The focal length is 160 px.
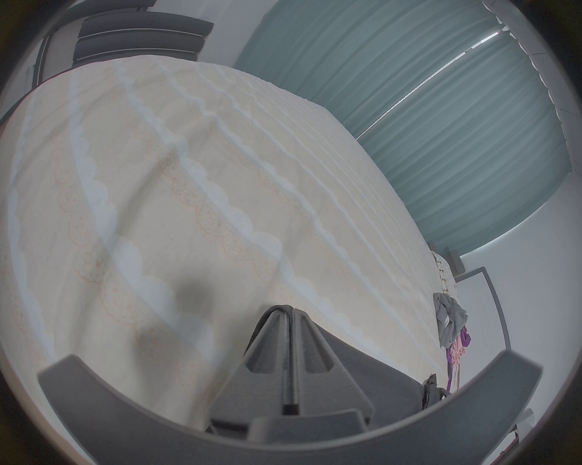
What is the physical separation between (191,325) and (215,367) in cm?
2.8

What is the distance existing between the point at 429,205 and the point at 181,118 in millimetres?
1818

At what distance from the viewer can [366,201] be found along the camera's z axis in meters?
0.361

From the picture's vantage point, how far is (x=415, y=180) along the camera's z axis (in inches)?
45.34

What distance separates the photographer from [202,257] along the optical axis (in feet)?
0.307

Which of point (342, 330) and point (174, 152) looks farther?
point (342, 330)

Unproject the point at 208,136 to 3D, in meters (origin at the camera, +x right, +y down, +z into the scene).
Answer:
(-0.088, -0.103, 0.141)

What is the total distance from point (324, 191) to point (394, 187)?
143.2cm

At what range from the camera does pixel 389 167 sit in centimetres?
119.7

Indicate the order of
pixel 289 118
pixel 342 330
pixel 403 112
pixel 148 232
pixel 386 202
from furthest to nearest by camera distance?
1. pixel 403 112
2. pixel 386 202
3. pixel 289 118
4. pixel 342 330
5. pixel 148 232

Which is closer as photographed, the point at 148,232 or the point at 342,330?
the point at 148,232

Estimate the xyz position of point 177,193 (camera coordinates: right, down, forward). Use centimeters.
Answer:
(-8.2, -2.8, 9.8)

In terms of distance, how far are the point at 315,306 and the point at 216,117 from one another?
24.8cm

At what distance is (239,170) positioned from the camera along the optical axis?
14.7 cm

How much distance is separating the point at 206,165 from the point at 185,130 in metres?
0.056

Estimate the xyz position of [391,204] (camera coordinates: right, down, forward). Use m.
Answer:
(0.439, -0.123, 0.606)

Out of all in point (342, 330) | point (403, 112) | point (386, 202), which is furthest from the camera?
point (403, 112)

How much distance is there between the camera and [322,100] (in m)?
1.124

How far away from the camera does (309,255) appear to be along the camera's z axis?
0.505 ft

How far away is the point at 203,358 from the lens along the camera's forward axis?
0.218 ft

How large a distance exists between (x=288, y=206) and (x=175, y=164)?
0.376 feet

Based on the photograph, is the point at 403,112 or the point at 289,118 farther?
the point at 403,112

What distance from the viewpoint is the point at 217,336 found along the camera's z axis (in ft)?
0.253
